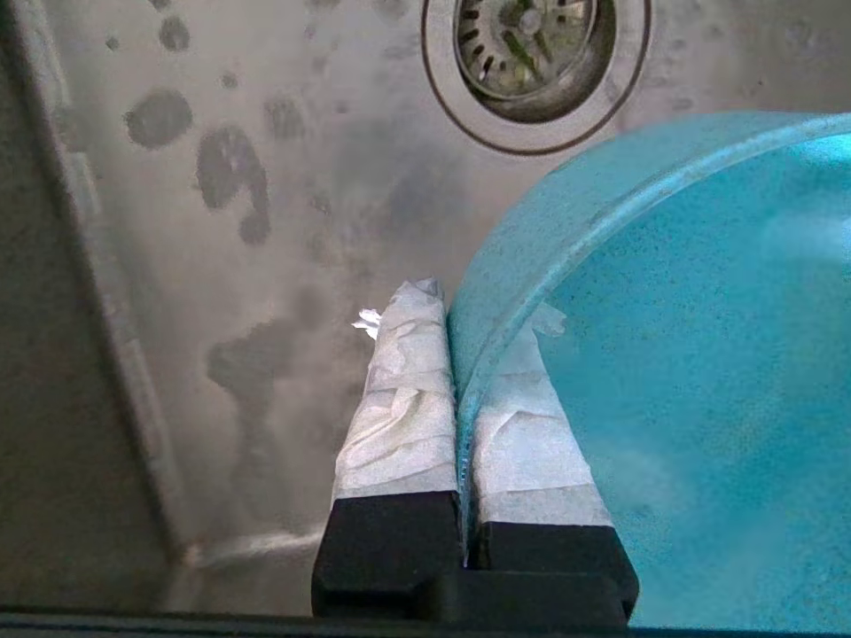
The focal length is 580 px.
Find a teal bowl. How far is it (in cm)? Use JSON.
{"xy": [788, 512], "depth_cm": 17.5}
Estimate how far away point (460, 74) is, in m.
0.286
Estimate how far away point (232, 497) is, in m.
0.331
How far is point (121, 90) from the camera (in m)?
0.259
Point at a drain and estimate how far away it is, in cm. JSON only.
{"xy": [532, 60], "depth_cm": 29.0}
